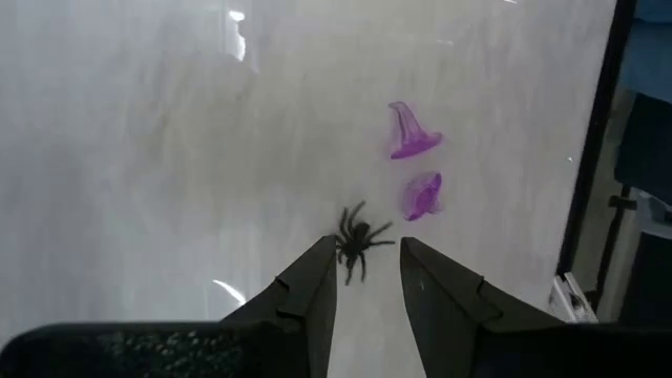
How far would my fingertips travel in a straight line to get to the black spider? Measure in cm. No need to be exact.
4 centimeters

